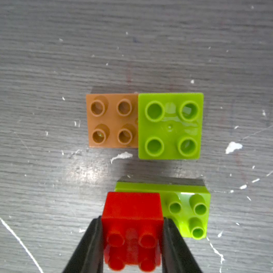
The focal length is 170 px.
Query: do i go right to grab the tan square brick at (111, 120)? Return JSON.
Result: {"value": false}
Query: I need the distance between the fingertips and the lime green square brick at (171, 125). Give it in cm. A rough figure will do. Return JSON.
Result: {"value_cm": 6}
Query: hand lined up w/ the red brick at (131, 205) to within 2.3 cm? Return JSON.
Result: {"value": true}
